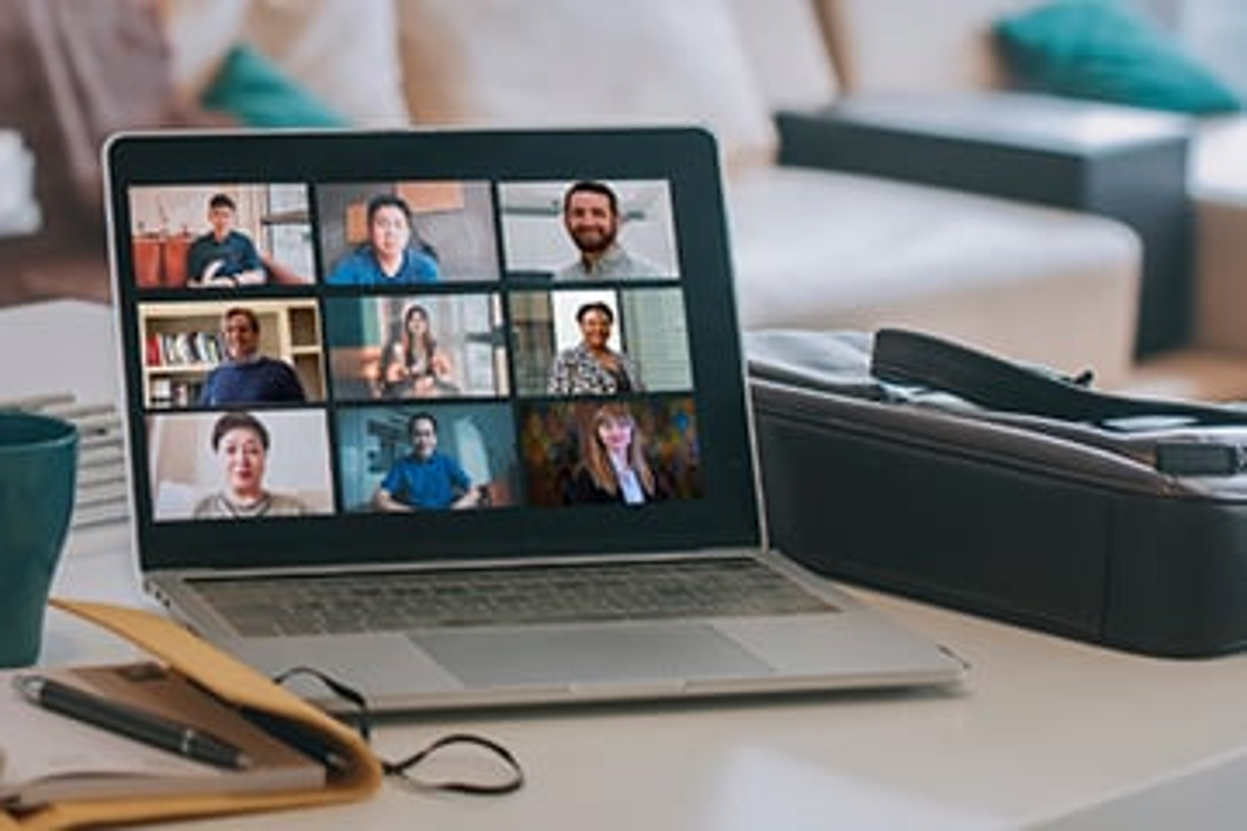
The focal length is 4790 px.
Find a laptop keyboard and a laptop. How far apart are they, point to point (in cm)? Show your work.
Laptop keyboard: pixel (507, 593), depth ≈ 194.5 cm
Laptop: pixel (462, 420), depth ≈ 197.7 cm
Gap in the image plane ≈ 7.2 cm
Depth gap = 197.7 - 194.5 = 3.2 cm
Straight-line distance = √(gap in the image plane² + depth gap²) = √(7.2² + 3.2²) = 7.9 cm
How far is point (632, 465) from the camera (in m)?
1.996
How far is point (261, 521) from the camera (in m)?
1.954
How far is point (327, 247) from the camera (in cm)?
198.7
